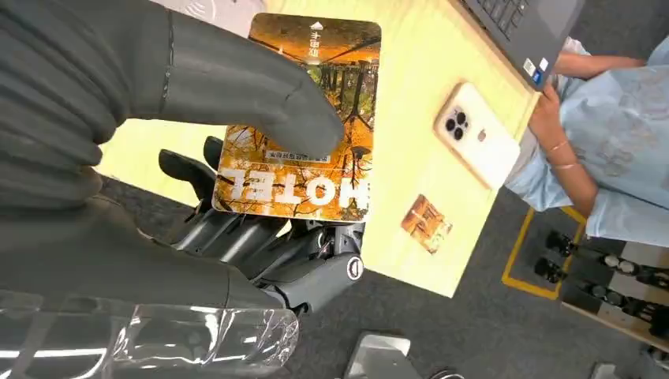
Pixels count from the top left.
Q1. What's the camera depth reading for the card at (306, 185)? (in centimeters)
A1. The card at (306, 185) sits 12.0 cm from the camera.

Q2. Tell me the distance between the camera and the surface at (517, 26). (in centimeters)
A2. The image puts the surface at (517, 26) at a depth of 43.5 cm.

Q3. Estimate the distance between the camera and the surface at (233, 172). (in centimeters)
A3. Relative to the camera, the surface at (233, 172) sits at a depth of 12.2 cm.

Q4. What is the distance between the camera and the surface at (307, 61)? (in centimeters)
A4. From the viewpoint of this photo, the surface at (307, 61) is 12.8 cm away.

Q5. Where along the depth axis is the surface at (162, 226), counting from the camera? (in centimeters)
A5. The range from the camera to the surface at (162, 226) is 94.6 cm.

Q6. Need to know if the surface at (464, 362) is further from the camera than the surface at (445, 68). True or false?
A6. True.

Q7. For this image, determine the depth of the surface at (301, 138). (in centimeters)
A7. Along the camera's viewing axis, the surface at (301, 138) is 10.1 cm out.

